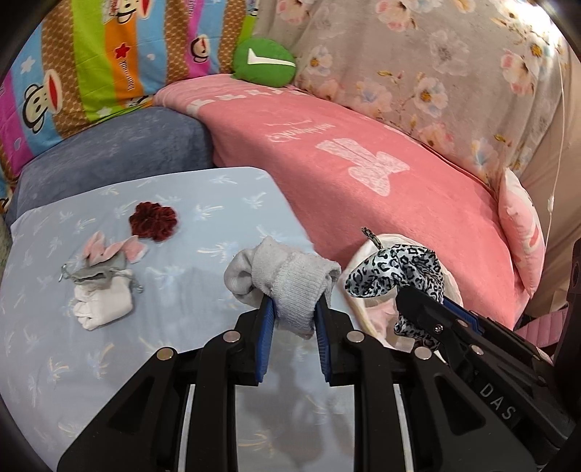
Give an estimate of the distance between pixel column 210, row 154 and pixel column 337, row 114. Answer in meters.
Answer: 0.519
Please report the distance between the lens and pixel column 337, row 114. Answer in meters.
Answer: 0.799
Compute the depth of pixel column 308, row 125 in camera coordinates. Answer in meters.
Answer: 0.626
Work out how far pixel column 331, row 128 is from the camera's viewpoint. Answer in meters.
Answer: 0.655
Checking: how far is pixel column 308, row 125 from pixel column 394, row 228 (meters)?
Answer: 0.419
